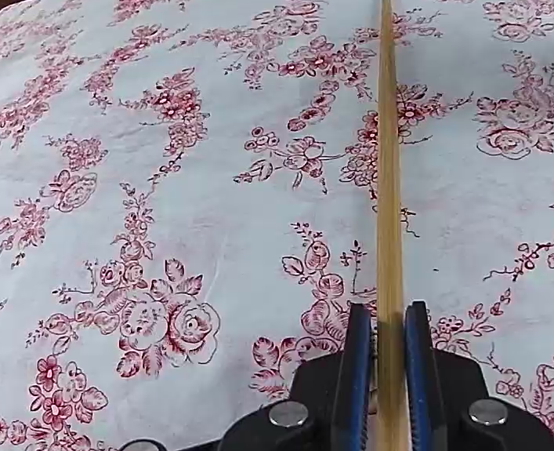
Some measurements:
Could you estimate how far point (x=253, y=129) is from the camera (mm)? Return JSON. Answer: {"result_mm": 186}
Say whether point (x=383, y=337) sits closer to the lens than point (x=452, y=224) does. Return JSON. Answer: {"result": true}
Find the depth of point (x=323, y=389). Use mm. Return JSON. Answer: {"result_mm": 92}
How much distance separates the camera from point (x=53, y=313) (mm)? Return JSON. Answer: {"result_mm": 153}
